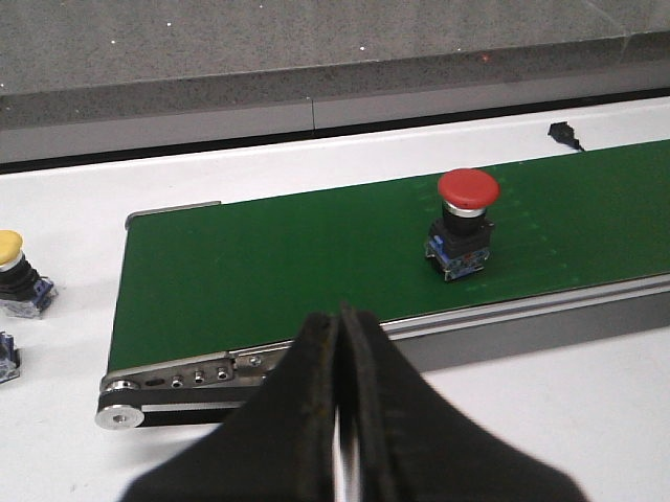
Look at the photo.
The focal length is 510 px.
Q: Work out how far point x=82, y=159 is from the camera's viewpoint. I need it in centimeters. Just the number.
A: 60.4
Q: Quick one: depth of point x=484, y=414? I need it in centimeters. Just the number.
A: 37.2
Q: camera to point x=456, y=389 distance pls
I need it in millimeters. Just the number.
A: 387
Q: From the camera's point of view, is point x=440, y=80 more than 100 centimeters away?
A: no
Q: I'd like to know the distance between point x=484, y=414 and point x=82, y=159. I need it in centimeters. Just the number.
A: 51.2
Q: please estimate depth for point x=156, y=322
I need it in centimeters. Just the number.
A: 35.4
